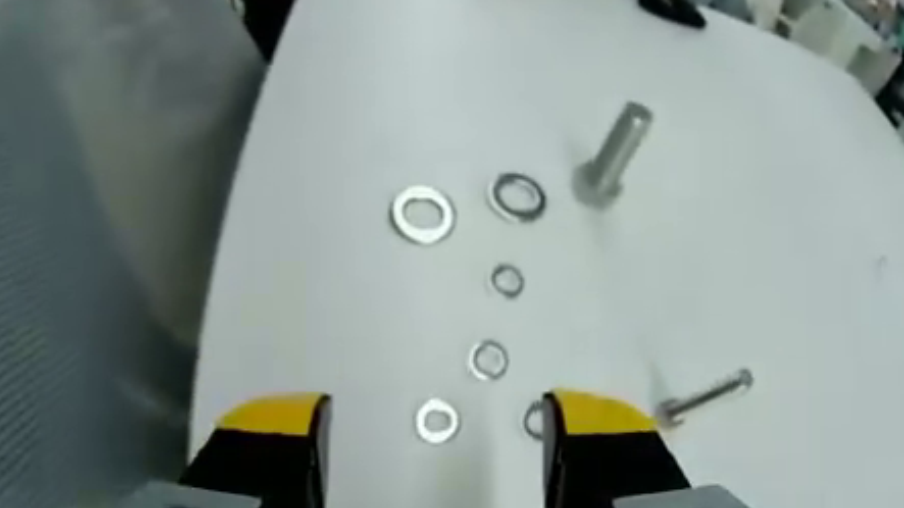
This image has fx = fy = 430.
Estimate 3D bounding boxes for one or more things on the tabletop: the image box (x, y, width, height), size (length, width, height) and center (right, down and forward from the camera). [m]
silver metal bolt: [657, 369, 96, 57]; [0.014, 0.007, 0.057]; [0.115, 0.069, 0.167] m

